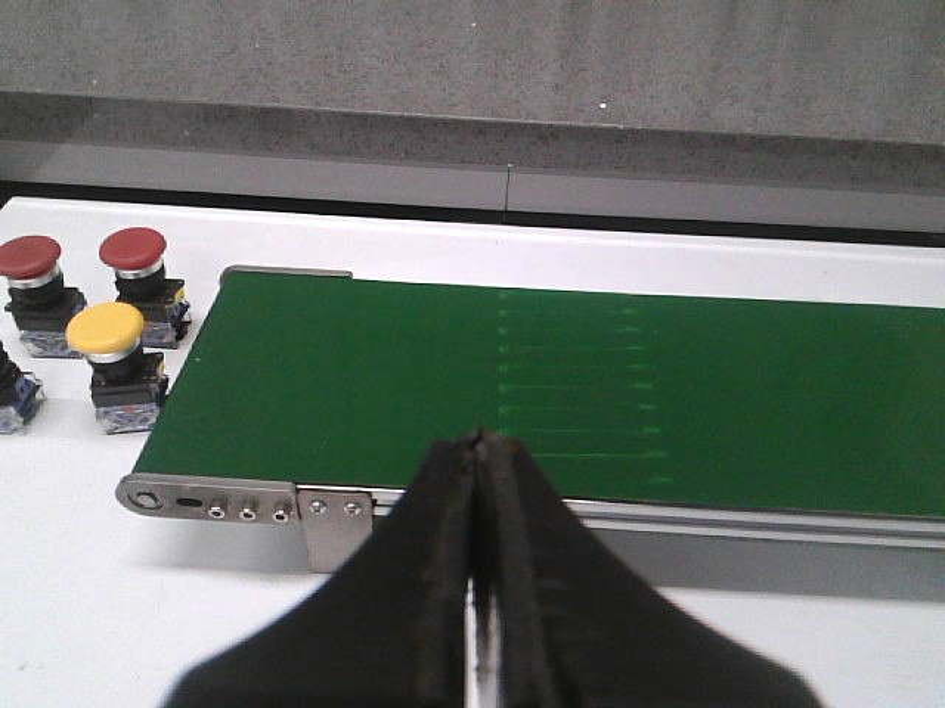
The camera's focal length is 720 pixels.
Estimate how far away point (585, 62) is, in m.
0.624
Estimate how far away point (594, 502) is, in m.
0.329
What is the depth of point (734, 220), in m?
0.604
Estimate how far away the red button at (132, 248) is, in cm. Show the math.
True span: about 3.6 cm
Edge pixels: (101, 248), (164, 248)
Apparent span = 164 - 101 = 63 px
Depth = focal length * true span / apparent span = 720 * 3.6 / 63 = 41.1 cm
